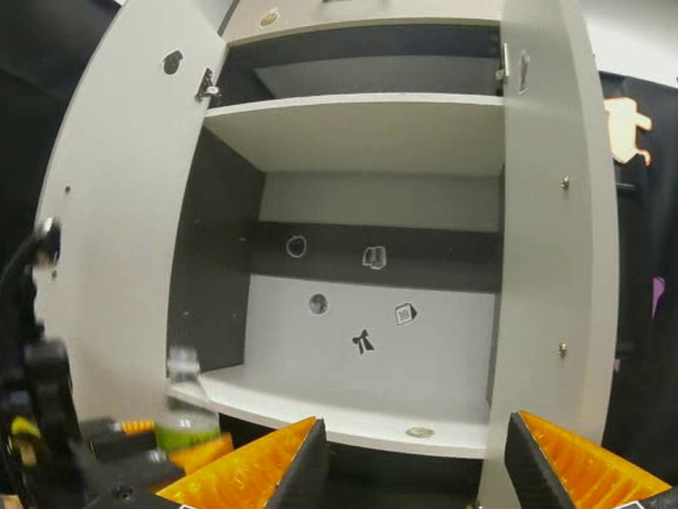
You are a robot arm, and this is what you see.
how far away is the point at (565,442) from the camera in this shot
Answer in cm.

Around 10.3 cm.

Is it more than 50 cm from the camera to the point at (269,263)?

Yes

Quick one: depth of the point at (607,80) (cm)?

81.4 cm.

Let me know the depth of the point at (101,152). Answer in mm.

Estimated at 441 mm.

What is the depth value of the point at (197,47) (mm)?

Around 550 mm.

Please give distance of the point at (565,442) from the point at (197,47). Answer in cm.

Around 73.6 cm.

